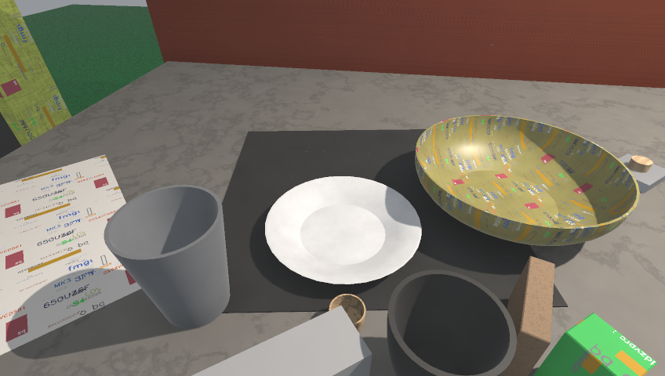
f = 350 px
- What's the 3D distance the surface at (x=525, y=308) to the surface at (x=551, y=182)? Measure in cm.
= 27.3
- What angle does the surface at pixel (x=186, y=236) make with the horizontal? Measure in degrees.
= 83
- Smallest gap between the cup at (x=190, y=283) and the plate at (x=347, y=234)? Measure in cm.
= 4.6
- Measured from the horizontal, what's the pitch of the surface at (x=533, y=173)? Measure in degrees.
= 24
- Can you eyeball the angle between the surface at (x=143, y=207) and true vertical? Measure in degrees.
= 7
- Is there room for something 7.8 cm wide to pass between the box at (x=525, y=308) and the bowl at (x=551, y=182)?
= nope
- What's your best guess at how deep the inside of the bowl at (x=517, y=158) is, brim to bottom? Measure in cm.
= 5.9
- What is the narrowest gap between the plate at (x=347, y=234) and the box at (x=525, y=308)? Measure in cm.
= 9.2
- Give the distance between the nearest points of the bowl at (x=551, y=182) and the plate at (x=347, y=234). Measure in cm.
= 2.3
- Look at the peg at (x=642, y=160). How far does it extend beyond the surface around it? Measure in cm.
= 1.2
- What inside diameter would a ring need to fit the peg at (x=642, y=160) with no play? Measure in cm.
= 2.4
